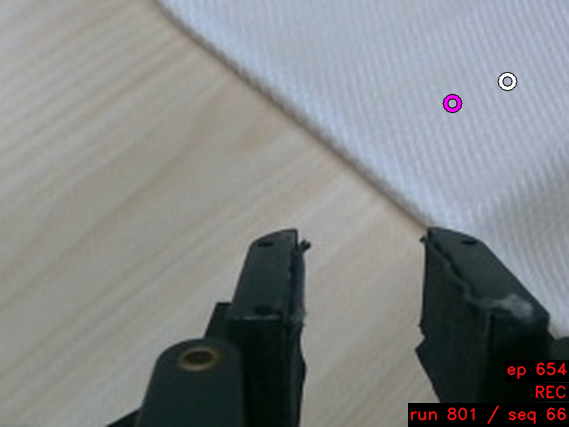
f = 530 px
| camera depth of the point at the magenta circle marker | 20.5 cm |
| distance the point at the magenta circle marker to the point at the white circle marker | 2.6 cm |
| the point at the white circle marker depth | 20.9 cm |
